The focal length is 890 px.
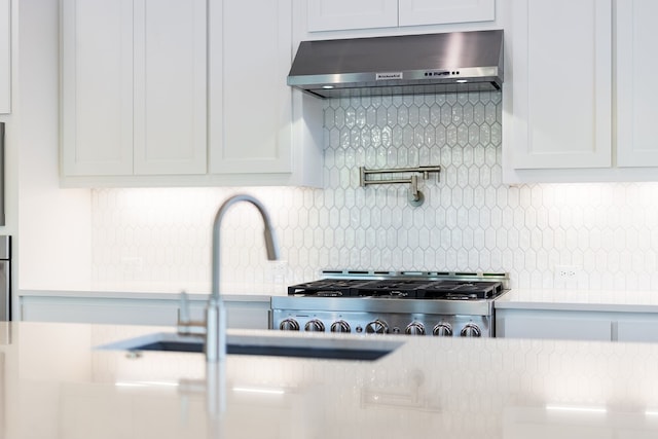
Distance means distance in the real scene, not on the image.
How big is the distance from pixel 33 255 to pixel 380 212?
175 centimetres

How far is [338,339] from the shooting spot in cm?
232

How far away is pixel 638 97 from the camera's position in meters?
3.76

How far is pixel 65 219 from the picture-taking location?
4.70 meters

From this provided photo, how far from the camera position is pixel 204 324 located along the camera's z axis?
1.93 m

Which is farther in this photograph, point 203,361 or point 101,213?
point 101,213

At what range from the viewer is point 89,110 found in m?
4.54

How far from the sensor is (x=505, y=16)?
3.96m

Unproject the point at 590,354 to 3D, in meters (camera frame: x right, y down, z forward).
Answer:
(0.63, 0.33, 2.15)

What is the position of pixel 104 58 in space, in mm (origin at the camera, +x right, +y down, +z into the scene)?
(-1140, -819, 4520)

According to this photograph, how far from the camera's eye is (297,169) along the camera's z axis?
4203 millimetres

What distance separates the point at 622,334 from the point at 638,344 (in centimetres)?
135

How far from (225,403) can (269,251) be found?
1.33 feet

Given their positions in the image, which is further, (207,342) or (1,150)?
(1,150)

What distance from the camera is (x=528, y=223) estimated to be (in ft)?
14.0

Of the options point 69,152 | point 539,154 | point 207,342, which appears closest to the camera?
point 207,342

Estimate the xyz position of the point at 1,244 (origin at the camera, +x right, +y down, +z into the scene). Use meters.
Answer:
(-1.59, 0.12, 4.32)

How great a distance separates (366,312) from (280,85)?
117 cm

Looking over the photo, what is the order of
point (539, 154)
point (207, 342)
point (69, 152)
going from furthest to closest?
point (69, 152) > point (539, 154) > point (207, 342)

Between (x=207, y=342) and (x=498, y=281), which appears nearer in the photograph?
(x=207, y=342)

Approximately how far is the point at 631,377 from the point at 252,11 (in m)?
2.93

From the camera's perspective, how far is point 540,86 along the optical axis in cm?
387

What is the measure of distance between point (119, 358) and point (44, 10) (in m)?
2.96
